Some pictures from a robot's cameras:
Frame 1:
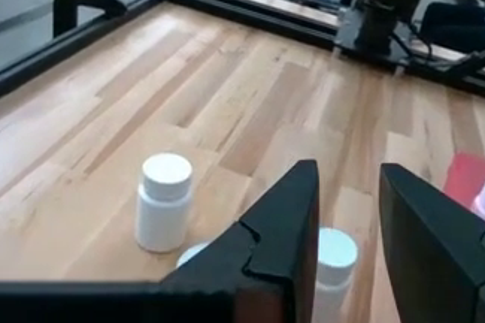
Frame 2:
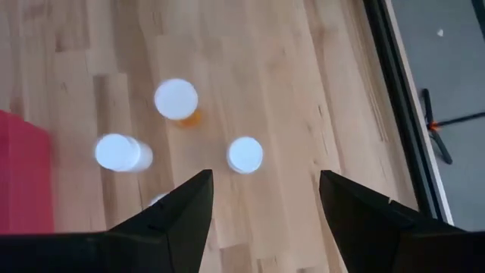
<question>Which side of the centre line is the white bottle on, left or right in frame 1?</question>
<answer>Left</answer>
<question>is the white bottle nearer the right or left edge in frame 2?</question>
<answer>Left</answer>
